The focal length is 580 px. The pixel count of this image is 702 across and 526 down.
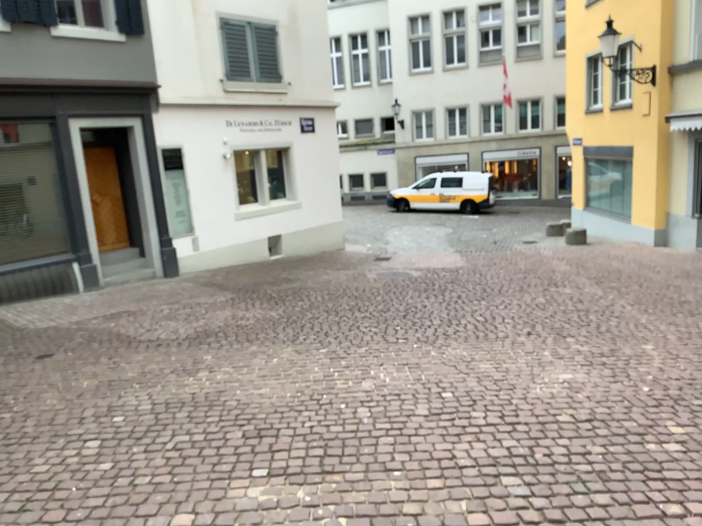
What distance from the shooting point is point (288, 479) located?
9.92 ft

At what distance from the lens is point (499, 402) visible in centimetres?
404

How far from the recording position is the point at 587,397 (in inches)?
161

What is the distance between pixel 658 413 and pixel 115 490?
3.31m

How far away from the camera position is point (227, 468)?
3.18 meters

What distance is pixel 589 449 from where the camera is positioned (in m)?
3.28

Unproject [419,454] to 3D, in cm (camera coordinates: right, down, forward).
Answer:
(42, 108, 327)

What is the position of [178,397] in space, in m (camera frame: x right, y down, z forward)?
(-1.27, 1.03, 4.43)

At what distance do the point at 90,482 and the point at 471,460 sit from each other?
2050mm

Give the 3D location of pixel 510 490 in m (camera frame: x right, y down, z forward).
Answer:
(0.81, 1.12, 2.86)

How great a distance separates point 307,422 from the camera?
381cm

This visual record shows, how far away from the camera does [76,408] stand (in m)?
4.28

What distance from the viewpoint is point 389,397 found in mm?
4219

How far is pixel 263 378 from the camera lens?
4.86 metres
